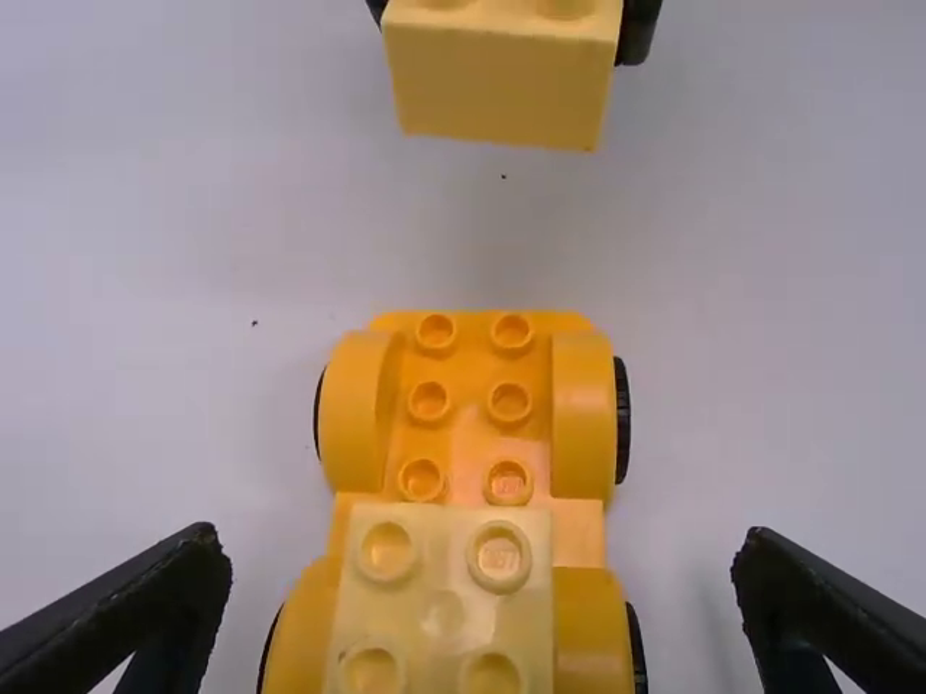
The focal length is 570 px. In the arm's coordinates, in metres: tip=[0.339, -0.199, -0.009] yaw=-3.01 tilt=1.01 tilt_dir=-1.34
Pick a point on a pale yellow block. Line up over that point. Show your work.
Pale yellow block: at (442, 599)
Going straight down, the gripper lands at: (478, 557)
Error right in the picture ≈ -0.003 m
Error up in the picture ≈ -0.008 m
Picture right, in the arm's axes = (cos(yaw), sin(yaw)) = (cos(-3.01), sin(-3.01)) = (-0.991, -0.131)
Picture up, in the arm's axes = (-sin(yaw), cos(yaw)) = (0.131, -0.991)
Move = error right × picture right + error up × picture up = -0.003 × (-0.991, -0.131) + (-0.008) × (0.131, -0.991) = (0.002, 0.008) m
Goal = tip + move = (0.339, -0.199) + (0.002, 0.008) = (0.341, -0.191) m
Length of the move = √(0.002² + 0.008²) = 0.008 m
Lined up before the move (within 0.02 m)? 0.008 < 0.02, so yes
